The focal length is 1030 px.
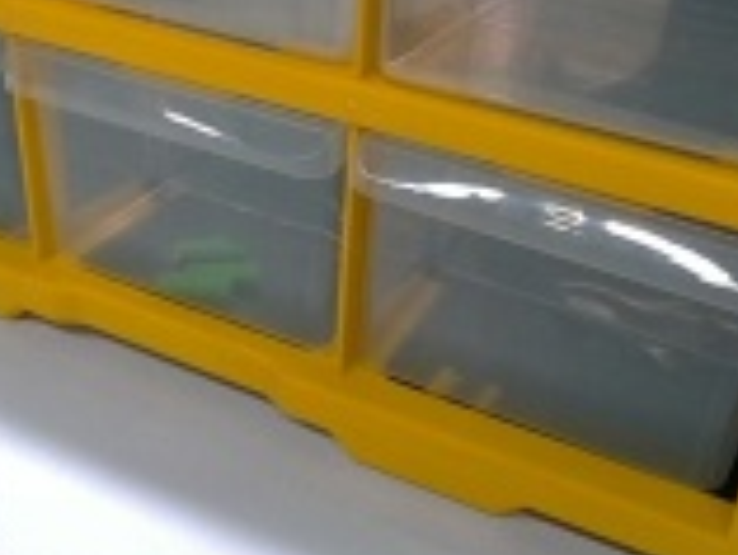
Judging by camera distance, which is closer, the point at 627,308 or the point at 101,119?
the point at 627,308

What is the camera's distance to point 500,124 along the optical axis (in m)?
0.25

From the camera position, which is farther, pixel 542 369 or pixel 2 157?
pixel 2 157

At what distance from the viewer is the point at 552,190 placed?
0.824 feet

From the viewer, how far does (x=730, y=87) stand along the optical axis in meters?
0.23

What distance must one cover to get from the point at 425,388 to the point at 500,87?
0.10m

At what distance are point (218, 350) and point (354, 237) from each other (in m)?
0.07

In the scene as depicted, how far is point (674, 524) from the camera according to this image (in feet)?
0.88

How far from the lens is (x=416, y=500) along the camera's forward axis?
0.30 metres

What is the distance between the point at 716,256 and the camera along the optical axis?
0.24 m

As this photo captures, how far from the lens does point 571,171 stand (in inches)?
9.65

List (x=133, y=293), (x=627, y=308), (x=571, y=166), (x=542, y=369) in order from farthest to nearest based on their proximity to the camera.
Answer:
(x=133, y=293) → (x=542, y=369) → (x=627, y=308) → (x=571, y=166)

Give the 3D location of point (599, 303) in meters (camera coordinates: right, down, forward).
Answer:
(0.061, 0.007, 0.269)

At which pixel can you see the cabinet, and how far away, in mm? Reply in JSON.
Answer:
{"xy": [416, 166], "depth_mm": 264}

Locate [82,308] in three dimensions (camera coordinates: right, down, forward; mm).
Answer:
(-98, 11, 351)

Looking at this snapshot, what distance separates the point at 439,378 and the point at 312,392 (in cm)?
3.9

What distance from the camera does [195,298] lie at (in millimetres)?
338

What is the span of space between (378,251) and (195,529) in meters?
0.09
